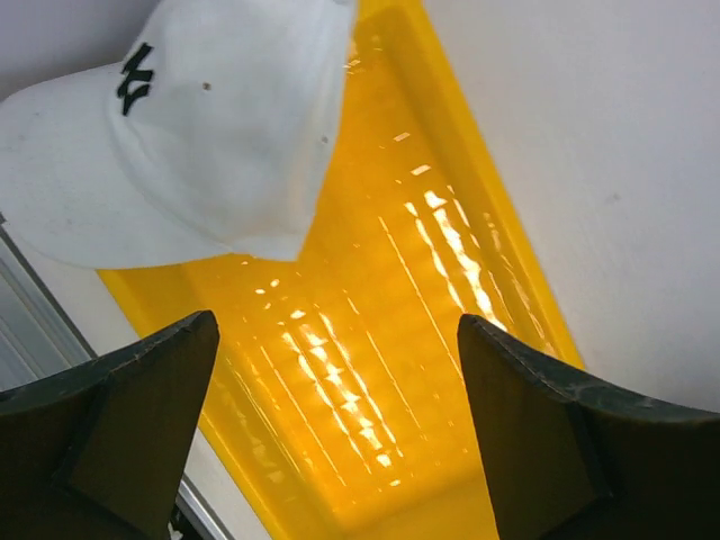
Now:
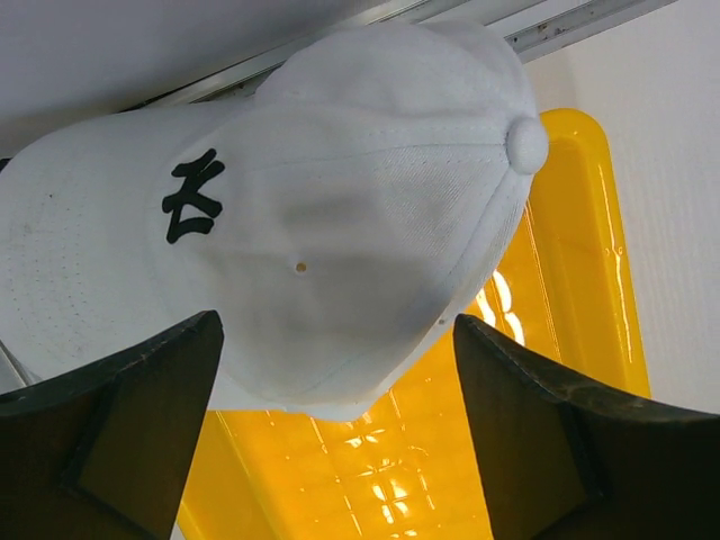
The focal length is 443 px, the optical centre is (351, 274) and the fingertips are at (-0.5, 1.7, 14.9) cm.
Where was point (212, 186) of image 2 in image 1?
[145, 62]
